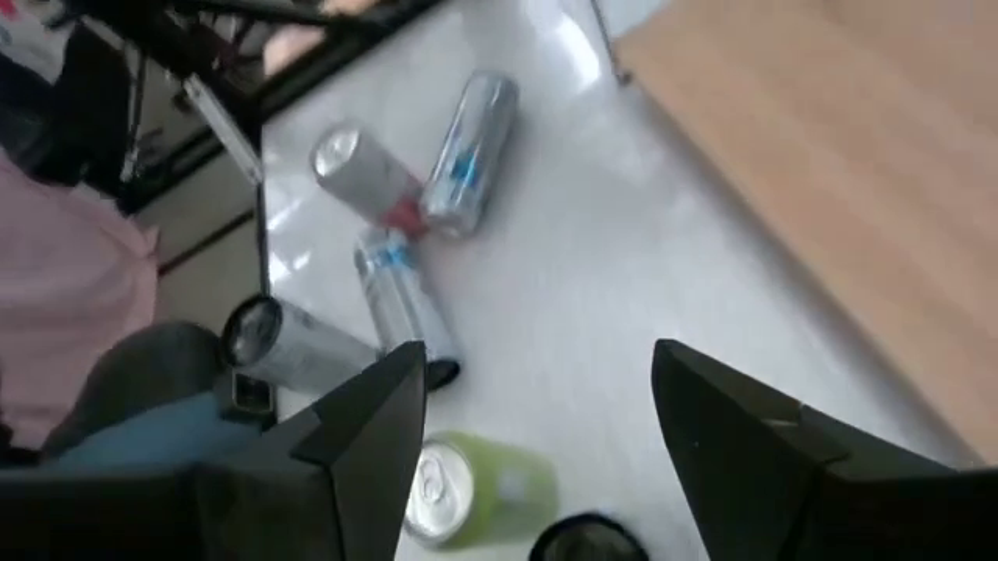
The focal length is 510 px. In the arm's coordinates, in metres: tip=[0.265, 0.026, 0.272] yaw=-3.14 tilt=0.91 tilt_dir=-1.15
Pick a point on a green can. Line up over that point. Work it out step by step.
Green can: at (484, 496)
Where the gripper would land: (714, 476)
Gap right in the picture: about -0.107 m
Gap up in the picture: about -0.016 m
Picture right, in the arm's axes = (cos(yaw), sin(yaw)) = (cos(-3.14), sin(-3.14)) = (-1.000, -0.002)
Picture up, in the arm's axes = (-sin(yaw), cos(yaw)) = (0.002, -1.000)
Move = gap right * picture right + gap up * picture up = -0.107 * (-1.000, -0.002) + (-0.016) * (0.002, -1.000) = (0.107, 0.016) m
Target = tip + move = (0.265, 0.026) + (0.107, 0.016) = (0.372, 0.042) m
Length of the move = sqrt(0.107^2 + 0.016^2) = 0.108 m
Already lined up (within 0.02 m)? 0.108 >= 0.02, so no
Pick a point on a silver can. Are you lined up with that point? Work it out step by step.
Silver can: at (286, 349)
Where the gripper would land: (714, 476)
Gap right in the picture: about -0.243 m
Gap up in the picture: about 0.077 m
Picture right, in the arm's axes = (cos(yaw), sin(yaw)) = (cos(-3.14), sin(-3.14)) = (-1.000, -0.002)
Picture up, in the arm's axes = (-sin(yaw), cos(yaw)) = (0.002, -1.000)
Move = gap right * picture right + gap up * picture up = -0.243 * (-1.000, -0.002) + 0.077 * (0.002, -1.000) = (0.243, -0.077) m
Target = tip + move = (0.265, 0.026) + (0.243, -0.077) = (0.508, -0.051) m
Length of the move = sqrt(0.243^2 + (-0.077)^2) = 0.255 m
Lined up (within 0.02 m)? 0.255 >= 0.02, so no
